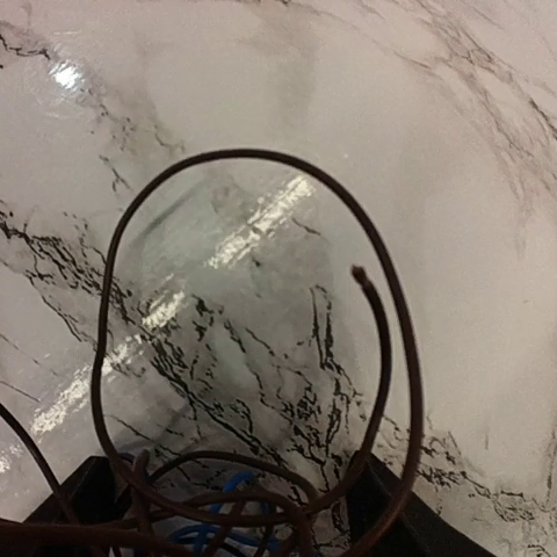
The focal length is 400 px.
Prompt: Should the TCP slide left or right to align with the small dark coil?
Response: left

